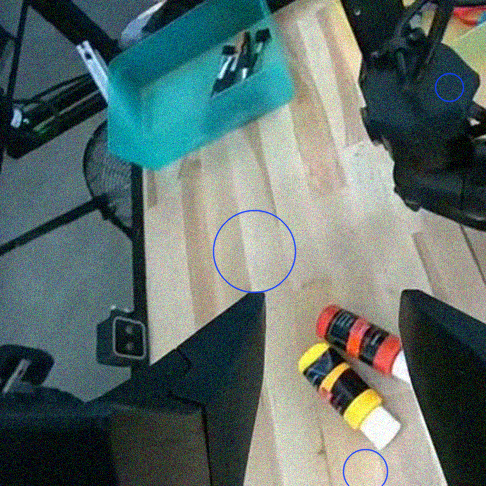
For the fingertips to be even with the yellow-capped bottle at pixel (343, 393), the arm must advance twenty centimetres.
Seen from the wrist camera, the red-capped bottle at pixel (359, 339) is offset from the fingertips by four centimetres to the right.
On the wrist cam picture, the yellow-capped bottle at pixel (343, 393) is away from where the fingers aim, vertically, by nineteen centimetres down.
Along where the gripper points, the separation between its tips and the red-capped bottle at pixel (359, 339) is twenty-three centimetres.
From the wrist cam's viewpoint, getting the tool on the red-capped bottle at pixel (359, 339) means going down.
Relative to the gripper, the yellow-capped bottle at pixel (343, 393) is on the right.
